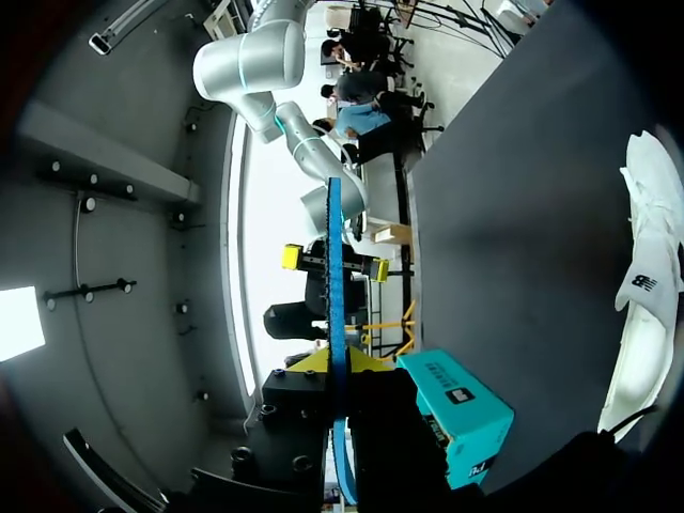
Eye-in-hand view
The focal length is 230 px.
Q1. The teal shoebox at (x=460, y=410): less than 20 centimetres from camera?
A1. no

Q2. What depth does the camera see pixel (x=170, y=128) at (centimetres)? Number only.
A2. 213.3

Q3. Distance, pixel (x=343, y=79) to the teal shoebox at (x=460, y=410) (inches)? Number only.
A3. 117.5

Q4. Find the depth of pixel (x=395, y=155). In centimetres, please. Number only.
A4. 322.1

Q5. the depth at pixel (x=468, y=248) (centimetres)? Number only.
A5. 51.0

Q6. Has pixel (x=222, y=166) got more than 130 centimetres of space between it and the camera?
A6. yes

